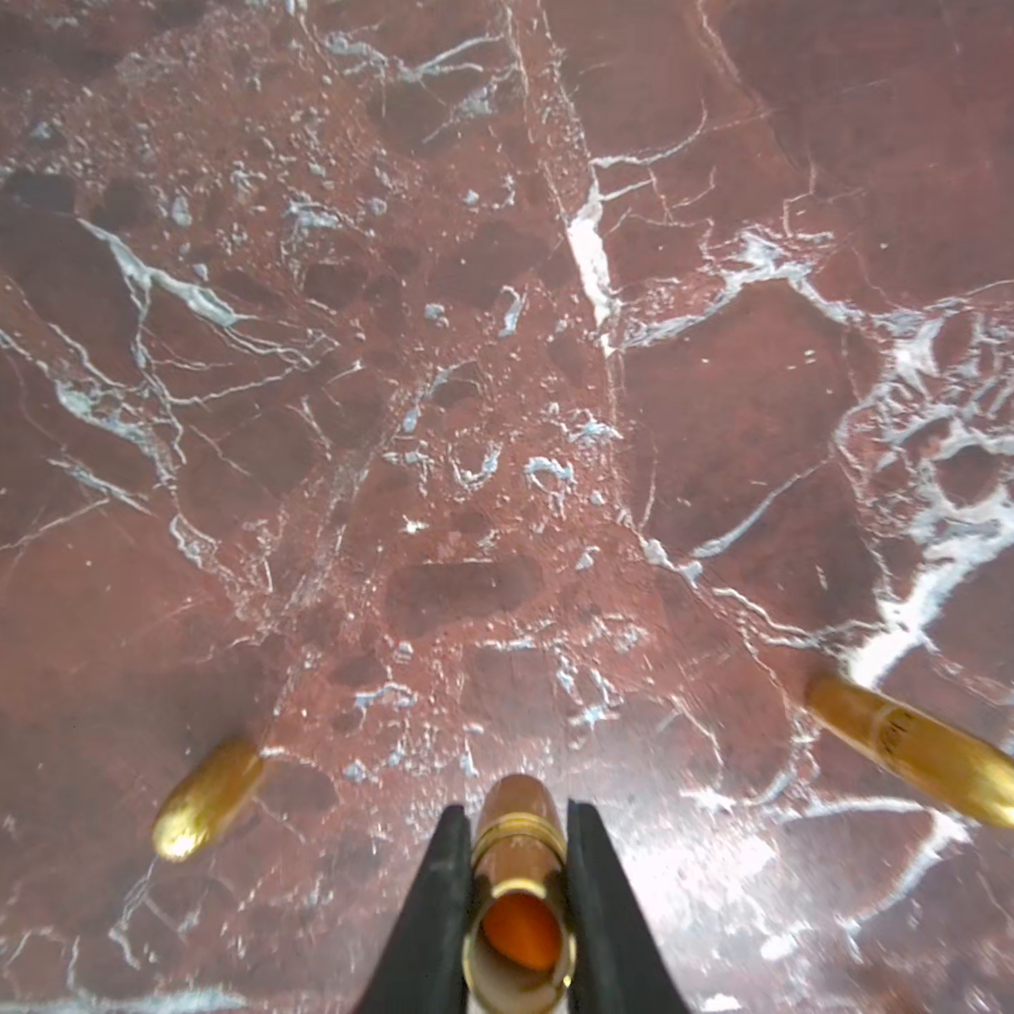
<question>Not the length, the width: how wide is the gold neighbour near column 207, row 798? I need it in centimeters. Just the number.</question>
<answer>1.8</answer>
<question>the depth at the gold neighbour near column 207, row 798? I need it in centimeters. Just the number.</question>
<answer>15.7</answer>
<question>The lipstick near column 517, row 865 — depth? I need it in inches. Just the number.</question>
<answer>3.0</answer>
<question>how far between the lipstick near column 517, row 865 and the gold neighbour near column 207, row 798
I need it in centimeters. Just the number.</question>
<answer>12.2</answer>
